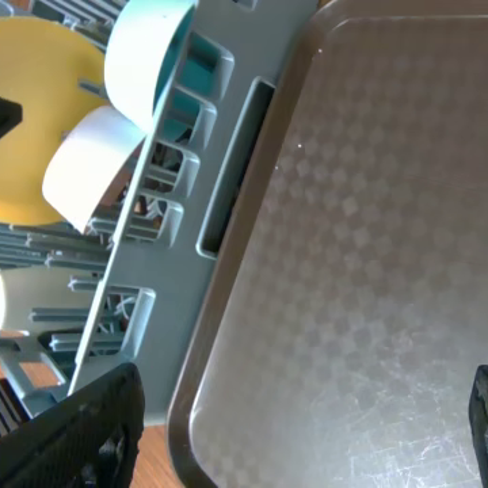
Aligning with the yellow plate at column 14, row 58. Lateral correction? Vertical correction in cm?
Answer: Depth aside, aligning with the yellow plate needs a move of 22 centimetres left and 6 centimetres up.
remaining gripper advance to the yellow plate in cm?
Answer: Counting only the direction the gripper points, the yellow plate is ahead of the jaw tips by 29 centimetres.
